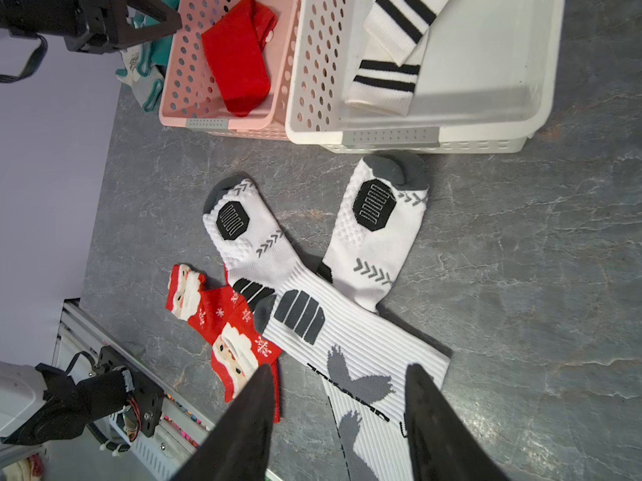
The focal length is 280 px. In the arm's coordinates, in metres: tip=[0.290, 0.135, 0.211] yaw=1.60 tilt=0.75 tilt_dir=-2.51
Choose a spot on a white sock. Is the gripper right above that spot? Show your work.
White sock: pixel (352, 346)
Where the gripper would land: (435, 305)
Error right in the picture ≈ -0.083 m
Error up in the picture ≈ -0.044 m
Picture right, in the arm's axes = (cos(yaw), sin(yaw)) = (cos(1.60), sin(1.60)) = (-0.029, 1.000)
Picture up, in the arm's axes = (-sin(yaw), cos(yaw)) = (-1.000, -0.029)
Move = error right * picture right + error up * picture up = -0.083 * (-0.029, 1.000) + (-0.044) * (-1.000, -0.029) = (0.046, -0.082) m
Goal = tip + move = (0.290, 0.135) + (0.046, -0.082) = (0.336, 0.053) m
Length of the move = sqrt(0.046^2 + (-0.082)^2) = 0.094 m
Lined up (within 0.02 m)? 0.094 >= 0.02, so no
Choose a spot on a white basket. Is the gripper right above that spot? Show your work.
White basket: pixel (487, 78)
Where the gripper would land: (435, 305)
Error right in the picture ≈ 0.055 m
Error up in the picture ≈ 0.197 m
Picture right, in the arm's axes = (cos(yaw), sin(yaw)) = (cos(1.60), sin(1.60)) = (-0.029, 1.000)
Picture up, in the arm's axes = (-sin(yaw), cos(yaw)) = (-1.000, -0.029)
Move = error right * picture right + error up * picture up = 0.055 * (-0.029, 1.000) + 0.197 * (-1.000, -0.029) = (-0.199, 0.049) m
Goal = tip + move = (0.290, 0.135) + (-0.199, 0.049) = (0.091, 0.184) m
Length of the move = sqrt((-0.199)^2 + 0.049^2) = 0.205 m
Lined up (within 0.02 m)? 0.205 >= 0.02, so no
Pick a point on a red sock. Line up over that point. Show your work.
Red sock: pixel (234, 40)
Where the gripper would land: (435, 305)
Error right in the picture ≈ -0.253 m
Error up in the picture ≈ 0.328 m
Picture right, in the arm's axes = (cos(yaw), sin(yaw)) = (cos(1.60), sin(1.60)) = (-0.029, 1.000)
Picture up, in the arm's axes = (-sin(yaw), cos(yaw)) = (-1.000, -0.029)
Move = error right * picture right + error up * picture up = -0.253 * (-0.029, 1.000) + 0.328 * (-1.000, -0.029) = (-0.321, -0.263) m
Goal = tip + move = (0.290, 0.135) + (-0.321, -0.263) = (-0.031, -0.128) m
Length of the move = sqrt((-0.321)^2 + (-0.263)^2) = 0.415 m
Lined up already (within 0.02 m)? 0.415 >= 0.02, so no
